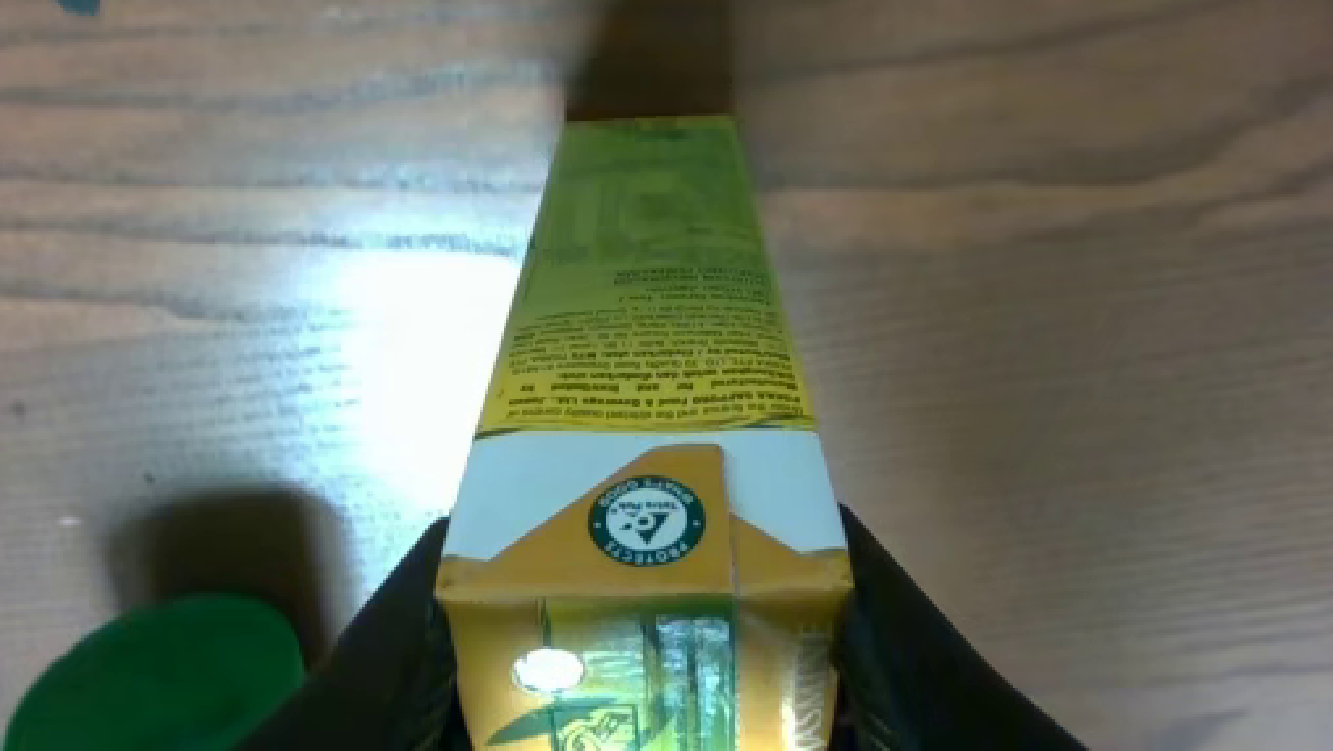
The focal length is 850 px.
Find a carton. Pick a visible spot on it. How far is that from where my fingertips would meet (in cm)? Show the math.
Where the fingertips would meet: at (625, 587), depth ≈ 9.5 cm
Carton: at (644, 576), depth ≈ 7.3 cm
Ahead = object depth − fingertip depth = 7.3 − 9.5 = -2.2 cm
Right of the fingertips ≈ 0.2 cm
Down from the fingertips ≈ -0.9 cm
Distance = √(ahead² + right² + down²) = √((-2.2)² + 0.2² + (-0.9)²) = 2.4 cm
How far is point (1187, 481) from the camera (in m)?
0.246
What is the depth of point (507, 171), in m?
0.198
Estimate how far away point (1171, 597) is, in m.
0.265
